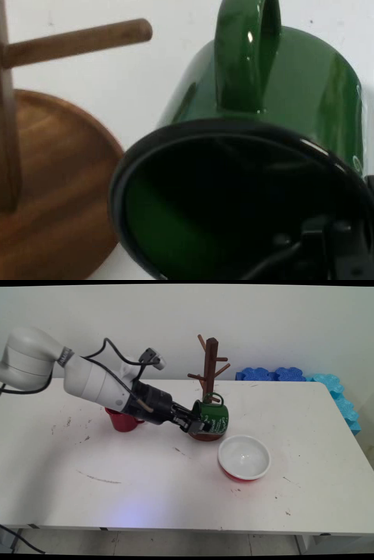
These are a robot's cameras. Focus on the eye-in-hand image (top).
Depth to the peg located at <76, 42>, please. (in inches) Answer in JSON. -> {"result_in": 9.1}
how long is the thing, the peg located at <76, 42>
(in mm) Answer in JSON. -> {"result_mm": 62}
